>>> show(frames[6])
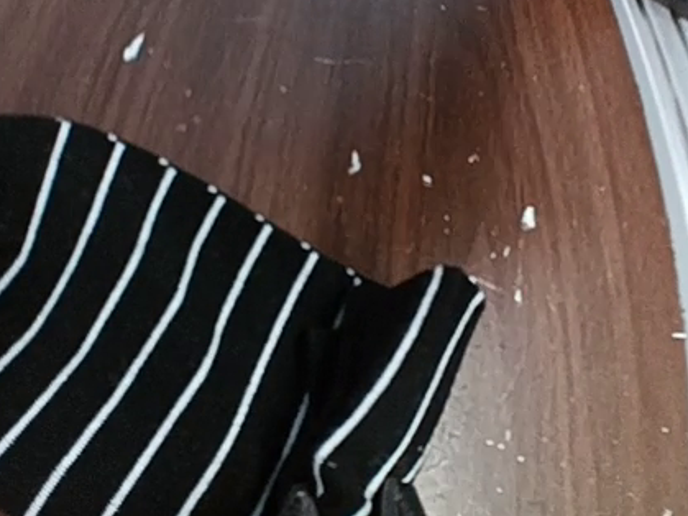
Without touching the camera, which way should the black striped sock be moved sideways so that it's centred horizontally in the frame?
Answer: right
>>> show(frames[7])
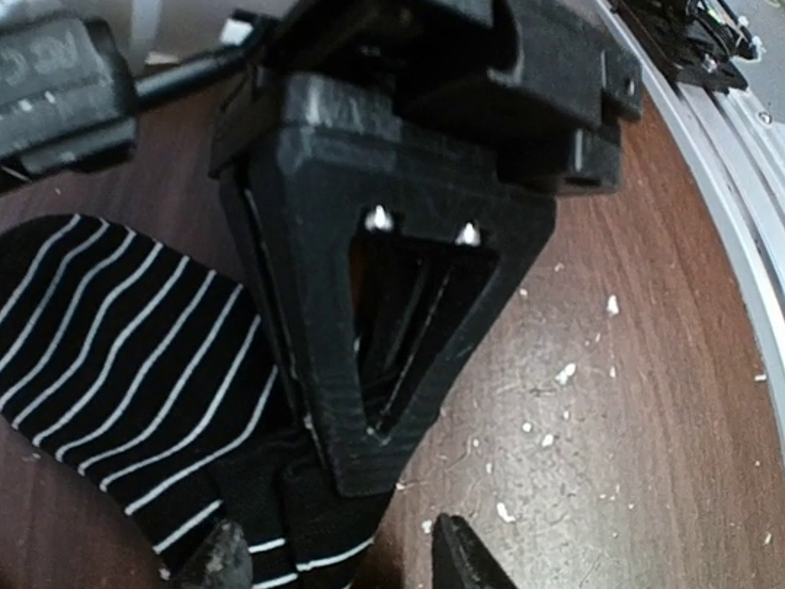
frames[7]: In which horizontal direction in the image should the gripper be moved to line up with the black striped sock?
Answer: left
